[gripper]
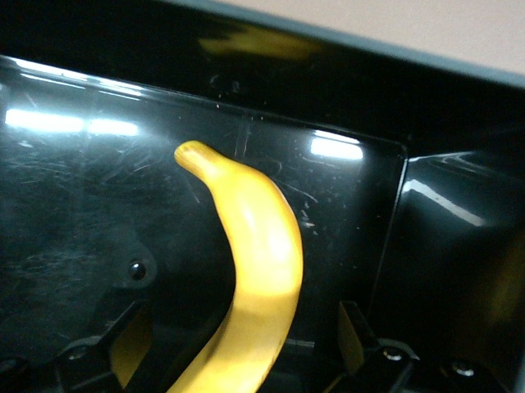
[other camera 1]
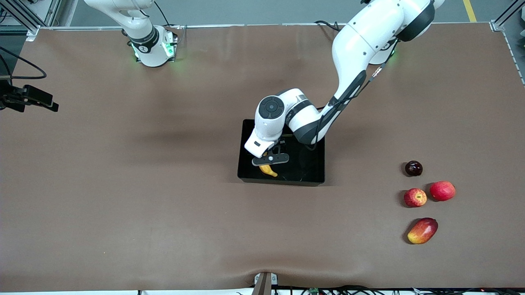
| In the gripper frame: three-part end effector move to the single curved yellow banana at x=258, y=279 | Right 7 millimeters / up 23 millimeters / back 5 millimeters |
